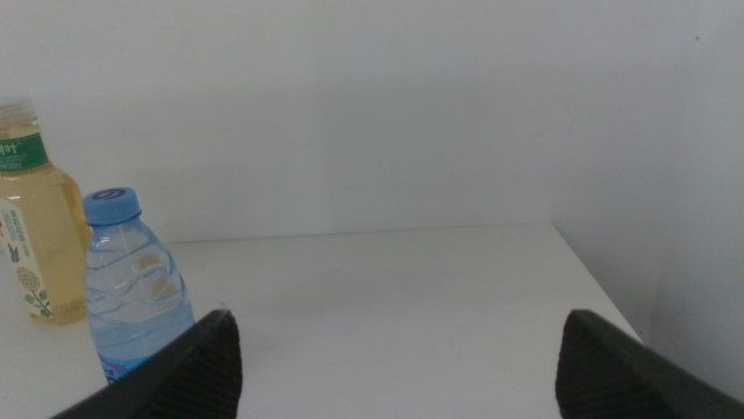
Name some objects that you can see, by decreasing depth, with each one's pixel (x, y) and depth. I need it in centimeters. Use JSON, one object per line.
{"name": "yellow drink bottle", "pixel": [44, 233], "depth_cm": 46.4}
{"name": "blue plastic water bottle", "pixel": [137, 302], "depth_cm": 33.9}

